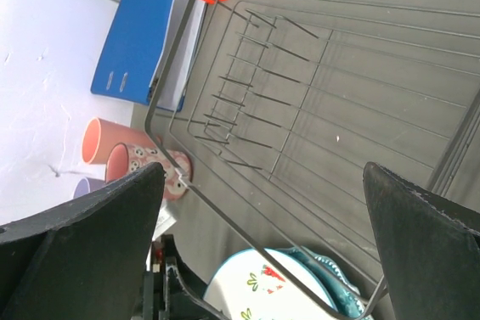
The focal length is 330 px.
> Range to the dish rack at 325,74? No need to be exact.
0.43 m
> In a straight line, how far is the plate at 248,289 from the fingertips? No need to be exact.
0.31 m
> The dish rack is to the right of the end effector, true? Yes or no?
Yes
